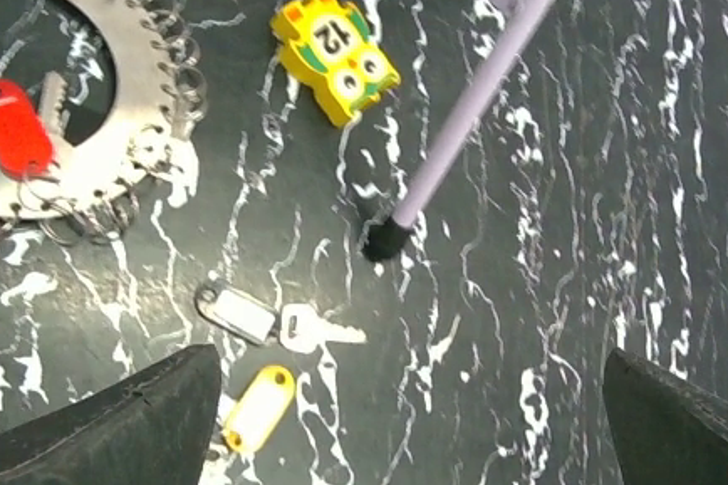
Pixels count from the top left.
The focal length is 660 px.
Q1. How far back from the lens is the yellow tag at (255, 406), in centimeters? No need to be exact.
A1. approximately 34 cm

Q2. The white tag at (239, 314): how wide, in centimeters? No need to be exact.
A2. approximately 2 cm

Q3. For my depth test, please say which of the red-headed key at (9, 126) and the white tag at (239, 314) is the farther object.
A3. the white tag

Q4. What's the physical length of the white tag at (239, 314), in centimeters? No need to be exact.
A4. approximately 4 cm

Q5. What's the camera's distance to the silver key at (317, 324), in centimeters? No need to be exact.
A5. approximately 37 cm

Q6. Would a ruler show the yellow tag at (255, 406) as wider than 1 cm? Yes or no?
A6. yes

